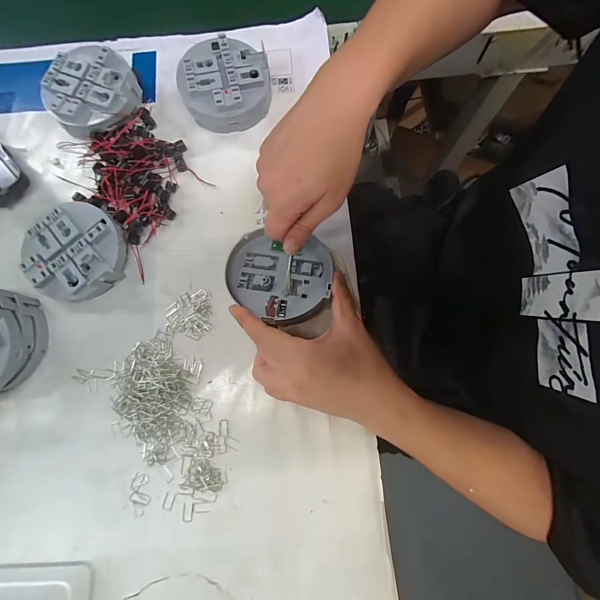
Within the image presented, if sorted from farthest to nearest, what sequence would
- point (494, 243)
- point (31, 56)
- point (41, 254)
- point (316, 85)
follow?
point (31, 56)
point (494, 243)
point (41, 254)
point (316, 85)

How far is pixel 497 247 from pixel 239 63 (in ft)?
1.200

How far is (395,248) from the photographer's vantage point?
40.5 centimetres

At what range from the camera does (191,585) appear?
0.869ft

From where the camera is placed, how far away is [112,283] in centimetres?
32.3

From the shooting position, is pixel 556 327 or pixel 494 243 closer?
pixel 556 327

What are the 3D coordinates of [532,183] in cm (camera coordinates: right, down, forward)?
(19.6, -9.8, 25.5)

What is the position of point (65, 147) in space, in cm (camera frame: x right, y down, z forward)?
(-27.9, -18.1, 36.1)

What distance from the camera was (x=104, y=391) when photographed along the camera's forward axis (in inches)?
12.01

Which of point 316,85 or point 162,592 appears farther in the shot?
point 162,592

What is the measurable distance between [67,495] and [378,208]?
1.612 ft

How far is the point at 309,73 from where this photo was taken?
0.423 m

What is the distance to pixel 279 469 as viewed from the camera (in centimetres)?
28.6

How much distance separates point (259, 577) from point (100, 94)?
0.511 metres

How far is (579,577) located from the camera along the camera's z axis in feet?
0.835

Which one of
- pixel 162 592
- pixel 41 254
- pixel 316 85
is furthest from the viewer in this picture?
pixel 41 254

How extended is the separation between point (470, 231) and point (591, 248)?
164mm

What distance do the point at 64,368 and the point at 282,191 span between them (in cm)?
28.3

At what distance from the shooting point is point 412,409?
251 mm

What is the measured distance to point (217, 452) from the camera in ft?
0.956

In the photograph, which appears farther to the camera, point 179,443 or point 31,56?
point 31,56

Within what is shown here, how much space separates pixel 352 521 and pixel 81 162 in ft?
1.576

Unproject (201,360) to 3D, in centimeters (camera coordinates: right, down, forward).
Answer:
(-10.1, 6.2, 31.2)
